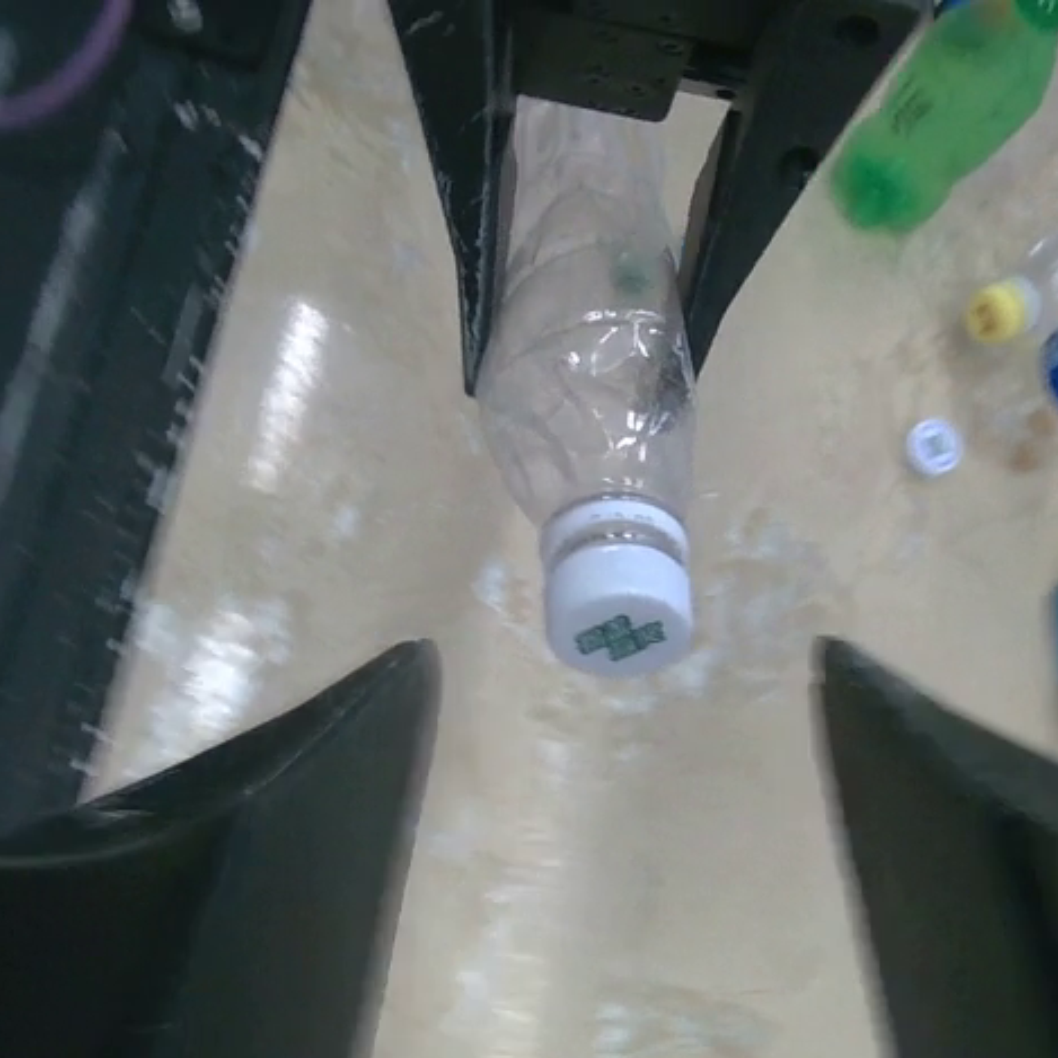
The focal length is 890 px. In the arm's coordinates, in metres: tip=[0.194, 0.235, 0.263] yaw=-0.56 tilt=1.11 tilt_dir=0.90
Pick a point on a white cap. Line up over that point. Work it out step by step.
White cap: pixel (616, 596)
Going straight down, the gripper lands at: (586, 677)
Offset right in the image ≈ 0.003 m
Offset up in the image ≈ 0.014 m
Image right, in the arm's axes = (cos(yaw), sin(yaw)) = (cos(-0.56), sin(-0.56)) = (0.847, -0.531)
Image up, in the arm's axes = (-sin(yaw), cos(yaw)) = (0.531, 0.847)
Move = offset right * image right + offset up * image up = 0.003 * (0.847, -0.531) + 0.014 * (0.531, 0.847) = (0.010, 0.010) m
New position = tip + move = (0.194, 0.235) + (0.010, 0.010) = (0.204, 0.245) m
Distance to move = sqrt(0.010^2 + 0.010^2) = 0.014 m
Lined up before the move (within 0.02 m)? 0.014 < 0.02, so yes
